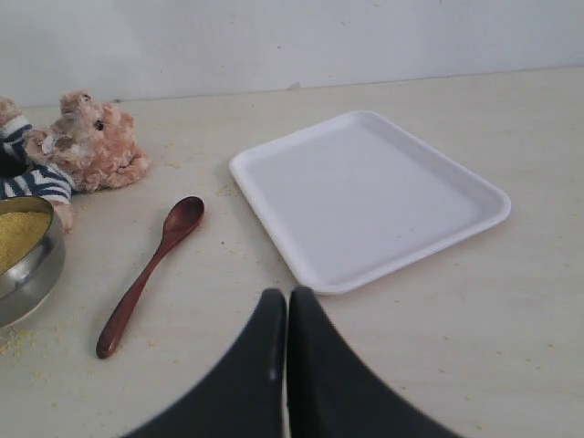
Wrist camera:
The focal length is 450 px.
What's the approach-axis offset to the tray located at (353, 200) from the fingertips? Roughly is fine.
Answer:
The gripper's remaining advance to be level with the tray located at (353, 200) is 12 inches.
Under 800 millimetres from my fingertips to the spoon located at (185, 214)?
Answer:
Yes
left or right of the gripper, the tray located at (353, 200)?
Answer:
Measured against the claw, the tray located at (353, 200) lies right.
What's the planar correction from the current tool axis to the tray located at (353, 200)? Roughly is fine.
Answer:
The sideways and vertical offset from the gripper's axis to the tray located at (353, 200) is 3 inches to the right and 3 inches down.
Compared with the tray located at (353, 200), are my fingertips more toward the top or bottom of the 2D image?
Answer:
The fingertips are nearer the bottom of the 2D image than the tray located at (353, 200).
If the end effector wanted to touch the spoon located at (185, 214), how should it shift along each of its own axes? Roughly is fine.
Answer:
The fingertips will meet the spoon located at (185, 214) after a gripper-frame move of 4 inches to the left, 4 inches down and 13 inches forward.
